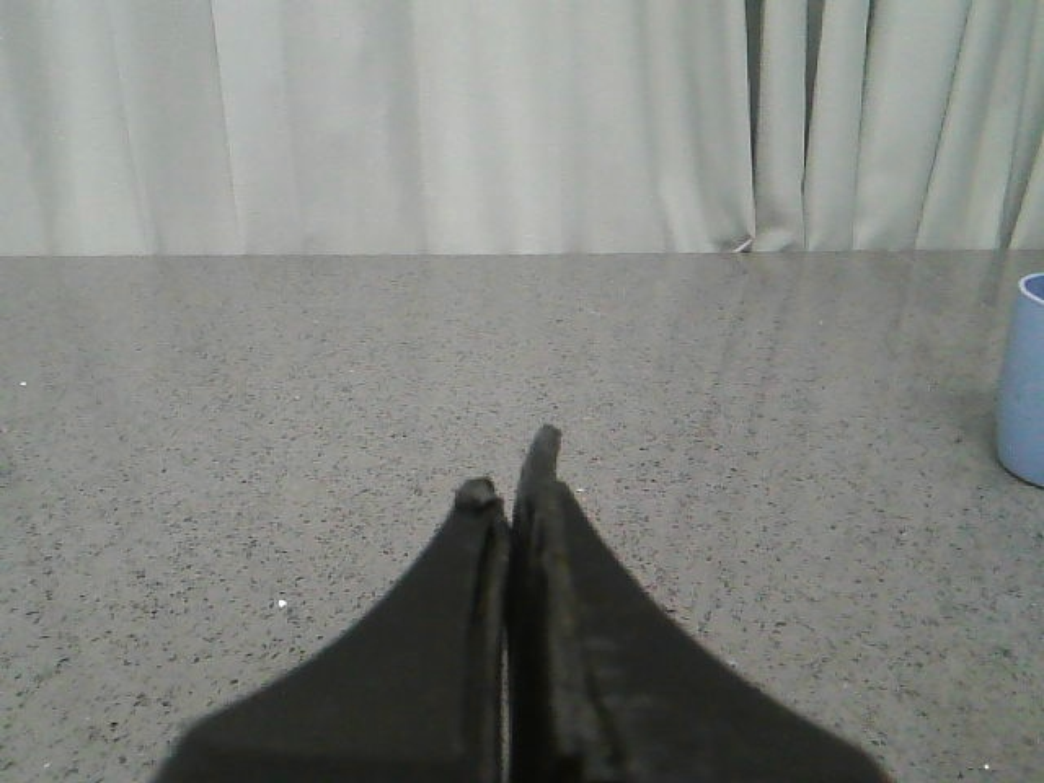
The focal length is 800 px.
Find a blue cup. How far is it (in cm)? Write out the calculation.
Pixel: (1020, 400)
Endpoints: (1020, 281), (1020, 477)
Apparent span = 477 - 281 = 196 px
Physical span ~ 11.0 cm
Depth = focal length * physical span / apparent span = 800 * 11.0 / 196 = 44.9 cm
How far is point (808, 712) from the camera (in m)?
0.305
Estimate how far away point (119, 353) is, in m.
0.598
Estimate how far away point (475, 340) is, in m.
0.627
